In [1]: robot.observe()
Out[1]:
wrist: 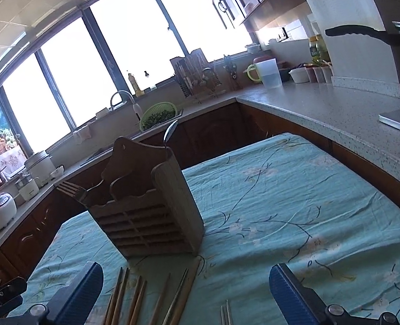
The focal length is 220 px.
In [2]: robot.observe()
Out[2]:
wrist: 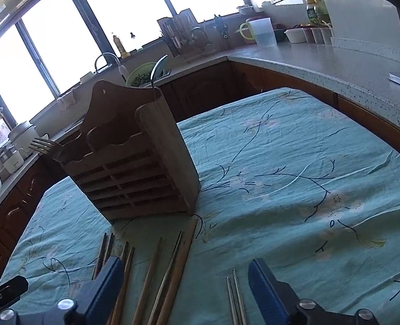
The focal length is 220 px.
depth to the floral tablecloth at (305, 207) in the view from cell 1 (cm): 27.2
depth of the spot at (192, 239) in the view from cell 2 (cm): 21.1
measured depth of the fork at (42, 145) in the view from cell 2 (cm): 22.8
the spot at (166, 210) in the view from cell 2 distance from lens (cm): 24.7
